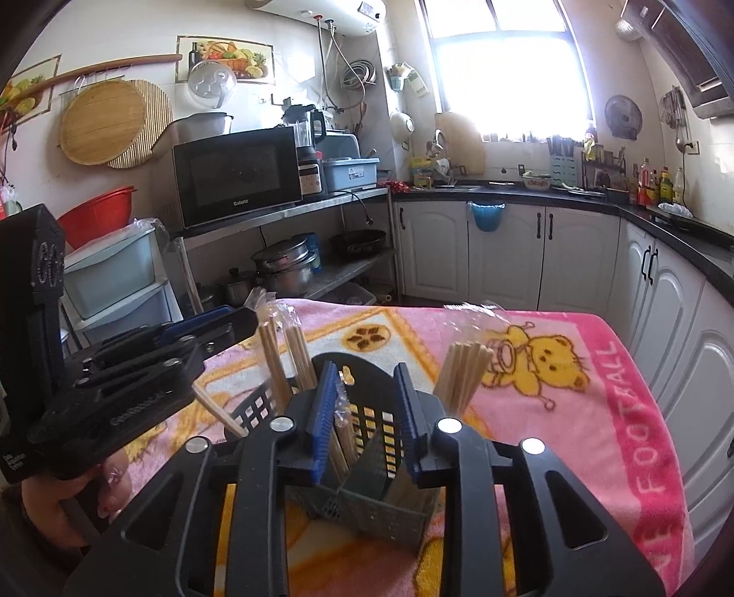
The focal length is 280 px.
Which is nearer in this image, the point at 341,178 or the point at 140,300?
the point at 140,300

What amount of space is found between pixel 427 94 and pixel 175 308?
2029 mm

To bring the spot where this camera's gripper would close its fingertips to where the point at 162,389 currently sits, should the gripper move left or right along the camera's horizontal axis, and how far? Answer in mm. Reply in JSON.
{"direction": "left", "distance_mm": 74}

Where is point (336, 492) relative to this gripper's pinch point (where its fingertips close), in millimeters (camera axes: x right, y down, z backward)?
(-20, 92, -29)

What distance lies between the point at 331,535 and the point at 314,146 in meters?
1.243

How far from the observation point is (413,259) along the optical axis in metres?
1.638

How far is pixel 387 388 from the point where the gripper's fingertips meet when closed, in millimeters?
72

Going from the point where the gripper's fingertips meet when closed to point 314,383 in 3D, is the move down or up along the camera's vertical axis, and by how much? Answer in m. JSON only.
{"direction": "down", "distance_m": 0.028}

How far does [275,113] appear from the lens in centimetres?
120.3

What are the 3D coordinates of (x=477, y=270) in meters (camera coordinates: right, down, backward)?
(0.613, -0.172, -1.436)

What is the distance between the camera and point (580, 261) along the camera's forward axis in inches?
42.40

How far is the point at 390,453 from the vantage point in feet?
0.729

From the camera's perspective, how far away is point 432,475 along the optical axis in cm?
6.3

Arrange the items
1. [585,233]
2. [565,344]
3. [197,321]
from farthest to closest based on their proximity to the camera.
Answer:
[585,233]
[565,344]
[197,321]

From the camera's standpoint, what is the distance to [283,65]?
3.689 ft

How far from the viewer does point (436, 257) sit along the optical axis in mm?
1545

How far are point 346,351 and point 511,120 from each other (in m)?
1.944

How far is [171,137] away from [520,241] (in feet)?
4.981

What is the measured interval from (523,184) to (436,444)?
1.915m

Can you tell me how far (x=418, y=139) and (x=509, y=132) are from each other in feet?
2.189

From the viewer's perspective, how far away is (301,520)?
214 millimetres

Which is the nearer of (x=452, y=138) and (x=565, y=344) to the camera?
(x=565, y=344)

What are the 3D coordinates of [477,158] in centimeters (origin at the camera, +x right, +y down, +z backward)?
(77.2, -97.2, -162.6)

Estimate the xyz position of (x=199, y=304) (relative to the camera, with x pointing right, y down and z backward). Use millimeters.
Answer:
(-478, 6, -722)

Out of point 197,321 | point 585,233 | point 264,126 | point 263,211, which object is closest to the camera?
point 197,321

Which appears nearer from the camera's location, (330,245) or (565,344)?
(565,344)

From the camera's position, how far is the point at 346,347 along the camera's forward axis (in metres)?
0.496
